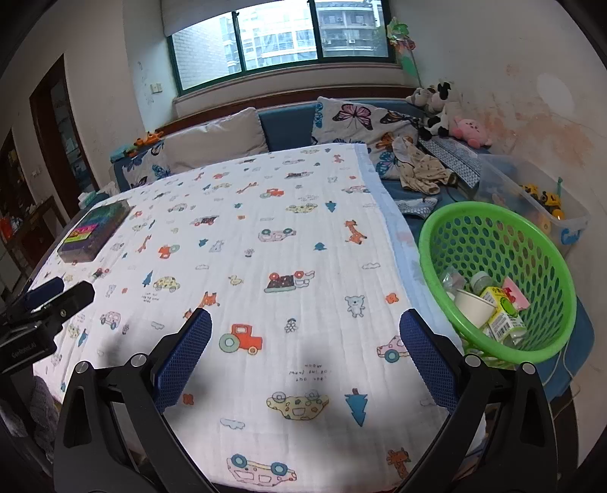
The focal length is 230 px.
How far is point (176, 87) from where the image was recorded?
1606 mm

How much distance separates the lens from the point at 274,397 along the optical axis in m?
0.160

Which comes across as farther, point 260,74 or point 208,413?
point 260,74

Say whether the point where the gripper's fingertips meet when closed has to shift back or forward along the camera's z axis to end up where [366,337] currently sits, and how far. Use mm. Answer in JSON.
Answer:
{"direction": "forward", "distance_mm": 64}

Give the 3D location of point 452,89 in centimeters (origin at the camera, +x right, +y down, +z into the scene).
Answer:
(77.9, -82.4, 85.1)

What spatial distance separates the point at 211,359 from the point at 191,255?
0.173m

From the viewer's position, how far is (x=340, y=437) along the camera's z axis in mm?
129

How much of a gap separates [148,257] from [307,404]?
33.5cm

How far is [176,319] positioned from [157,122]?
1.900 metres

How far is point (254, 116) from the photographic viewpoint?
1134mm

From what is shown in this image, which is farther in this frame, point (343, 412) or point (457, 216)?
point (457, 216)

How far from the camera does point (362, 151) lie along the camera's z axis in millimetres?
536

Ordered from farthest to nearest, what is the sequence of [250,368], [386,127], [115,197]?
[386,127]
[115,197]
[250,368]

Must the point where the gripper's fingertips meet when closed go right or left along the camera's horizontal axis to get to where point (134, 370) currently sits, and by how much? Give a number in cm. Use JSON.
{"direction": "left", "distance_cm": 5.7}

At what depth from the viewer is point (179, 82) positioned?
1.593 m

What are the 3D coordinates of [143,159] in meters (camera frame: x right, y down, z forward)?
(-1.041, -0.553, 1.172)

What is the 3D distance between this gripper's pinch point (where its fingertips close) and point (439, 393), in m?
0.085

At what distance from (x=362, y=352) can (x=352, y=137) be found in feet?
3.765

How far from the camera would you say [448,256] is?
1.164 ft

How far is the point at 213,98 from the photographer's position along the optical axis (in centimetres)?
163.3

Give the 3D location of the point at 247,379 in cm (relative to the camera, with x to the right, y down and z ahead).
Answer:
(-5.0, 11.7, 17.4)

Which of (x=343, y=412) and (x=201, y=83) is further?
(x=201, y=83)

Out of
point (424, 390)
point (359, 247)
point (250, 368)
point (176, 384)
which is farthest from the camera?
point (359, 247)

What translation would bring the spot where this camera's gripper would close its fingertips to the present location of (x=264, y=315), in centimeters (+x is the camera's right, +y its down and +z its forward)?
(-4.2, 3.5, 9.7)

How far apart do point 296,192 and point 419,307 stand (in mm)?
292

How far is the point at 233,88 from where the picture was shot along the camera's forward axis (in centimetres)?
160.2

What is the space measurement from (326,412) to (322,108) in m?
1.298
